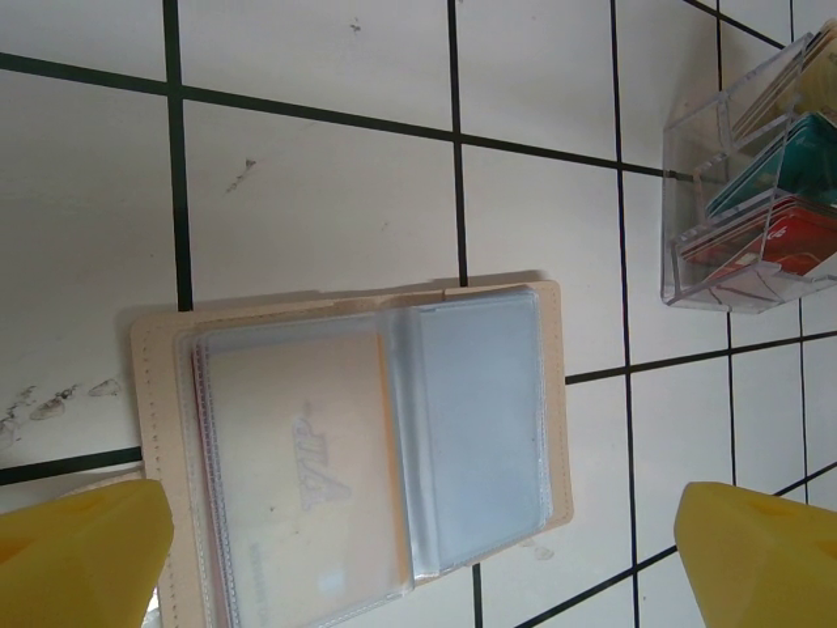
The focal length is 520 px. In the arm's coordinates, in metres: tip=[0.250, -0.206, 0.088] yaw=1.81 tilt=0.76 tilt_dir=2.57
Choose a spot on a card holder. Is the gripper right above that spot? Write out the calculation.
Card holder: pixel (368, 457)
Where the gripper would land: (282, 439)
Gap right in the picture: about 0.028 m
Gap up in the picture: about -0.009 m
Picture right, in the arm's axes = (cos(yaw), sin(yaw)) = (cos(1.81), sin(1.81)) = (-0.237, 0.972)
Picture up, in the arm's axes = (-sin(yaw), cos(yaw)) = (-0.972, -0.237)
Move = gap right * picture right + gap up * picture up = 0.028 * (-0.237, 0.972) + (-0.009) * (-0.972, -0.237) = (0.002, 0.029) m
Target = tip + move = (0.250, -0.206) + (0.002, 0.029) = (0.252, -0.177) m
Length of the move = sqrt(0.002^2 + 0.029^2) = 0.029 m
Lined up (within 0.02 m)? 0.029 >= 0.02, so no
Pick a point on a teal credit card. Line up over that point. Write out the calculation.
Teal credit card: pixel (808, 160)
Where the gripper would land: (282, 439)
Gap right in the picture: about 0.231 m
Gap up in the picture: about 0.112 m
Picture right, in the arm's axes = (cos(yaw), sin(yaw)) = (cos(1.81), sin(1.81)) = (-0.237, 0.972)
Picture up, in the arm's axes = (-sin(yaw), cos(yaw)) = (-0.972, -0.237)
Move = gap right * picture right + gap up * picture up = 0.231 * (-0.237, 0.972) + 0.112 * (-0.972, -0.237) = (-0.164, 0.198) m
Target = tip + move = (0.250, -0.206) + (-0.164, 0.198) = (0.086, -0.008) m
Length of the move = sqrt((-0.164)^2 + 0.198^2) = 0.257 m
Lined up already (within 0.02 m)? 0.257 >= 0.02, so no
